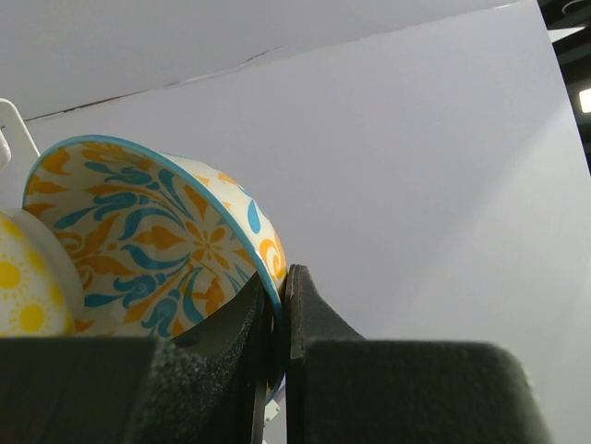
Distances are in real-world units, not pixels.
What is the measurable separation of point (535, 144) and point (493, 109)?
10.2 centimetres

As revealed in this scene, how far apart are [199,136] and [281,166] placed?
13.2cm

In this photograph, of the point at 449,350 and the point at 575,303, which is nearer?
the point at 449,350

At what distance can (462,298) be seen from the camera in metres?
0.619

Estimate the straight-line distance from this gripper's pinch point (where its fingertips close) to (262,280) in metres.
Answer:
0.036

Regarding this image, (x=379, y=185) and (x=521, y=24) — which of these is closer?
(x=379, y=185)

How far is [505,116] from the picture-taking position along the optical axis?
62.8 centimetres

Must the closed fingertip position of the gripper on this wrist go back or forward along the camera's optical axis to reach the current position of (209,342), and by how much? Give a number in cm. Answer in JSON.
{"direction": "back", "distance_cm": 7.7}

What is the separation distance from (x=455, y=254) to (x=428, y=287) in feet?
0.243

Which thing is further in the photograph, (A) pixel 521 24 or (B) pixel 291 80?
(A) pixel 521 24

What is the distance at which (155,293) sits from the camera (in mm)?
181

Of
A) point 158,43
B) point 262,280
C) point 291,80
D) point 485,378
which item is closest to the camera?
point 485,378

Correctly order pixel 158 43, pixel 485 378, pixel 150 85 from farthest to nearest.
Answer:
pixel 150 85, pixel 158 43, pixel 485 378

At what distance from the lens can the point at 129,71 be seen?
0.465 m

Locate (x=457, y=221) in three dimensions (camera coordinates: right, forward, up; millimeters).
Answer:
(270, 615, 9)

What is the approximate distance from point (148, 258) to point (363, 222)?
445 mm

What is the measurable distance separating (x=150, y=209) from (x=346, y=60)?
19.80 inches

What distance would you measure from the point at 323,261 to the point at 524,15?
0.565 m

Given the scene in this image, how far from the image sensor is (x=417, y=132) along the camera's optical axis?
1.971 feet

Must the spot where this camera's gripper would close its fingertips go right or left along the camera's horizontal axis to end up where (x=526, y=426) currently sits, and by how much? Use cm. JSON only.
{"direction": "right", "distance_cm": 2.6}

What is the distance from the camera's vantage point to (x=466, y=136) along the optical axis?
616 mm

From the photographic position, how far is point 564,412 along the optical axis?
660 mm

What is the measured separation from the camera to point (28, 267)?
148 millimetres

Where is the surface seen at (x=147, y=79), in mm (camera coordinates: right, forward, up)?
(-210, 497, 204)

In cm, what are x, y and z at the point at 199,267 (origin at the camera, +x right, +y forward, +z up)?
(-4.9, 17.9, -2.0)

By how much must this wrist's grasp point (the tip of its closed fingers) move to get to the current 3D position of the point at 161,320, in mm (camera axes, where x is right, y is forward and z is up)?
(-61, 30, -28)

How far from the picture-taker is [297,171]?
22.42 inches
